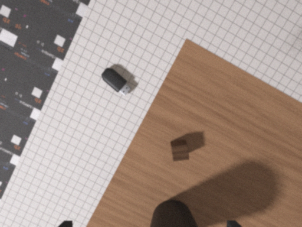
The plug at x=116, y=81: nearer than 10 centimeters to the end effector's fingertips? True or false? False
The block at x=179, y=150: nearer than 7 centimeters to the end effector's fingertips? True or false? False
